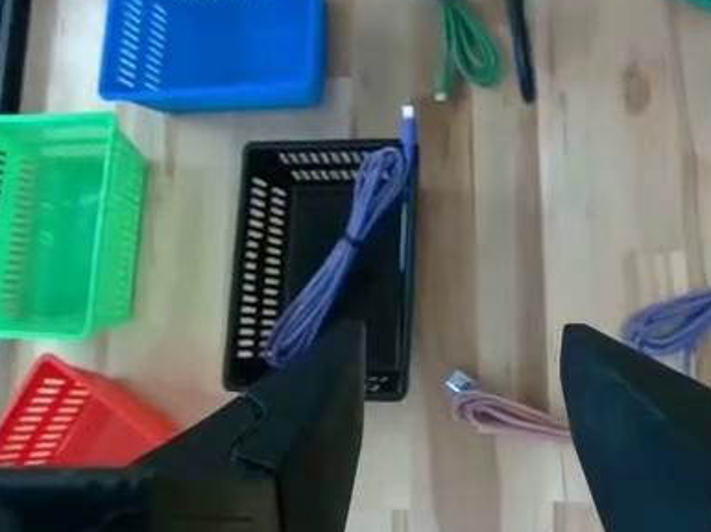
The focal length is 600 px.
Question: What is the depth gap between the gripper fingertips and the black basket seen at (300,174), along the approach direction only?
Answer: 0.310 metres

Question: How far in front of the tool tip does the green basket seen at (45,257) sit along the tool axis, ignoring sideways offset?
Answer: 0.328 metres

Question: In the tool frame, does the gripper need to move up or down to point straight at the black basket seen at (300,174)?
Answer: down

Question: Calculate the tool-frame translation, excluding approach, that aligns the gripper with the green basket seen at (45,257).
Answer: left by 0.292 metres; down by 0.100 metres

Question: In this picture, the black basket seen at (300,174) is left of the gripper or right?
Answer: left

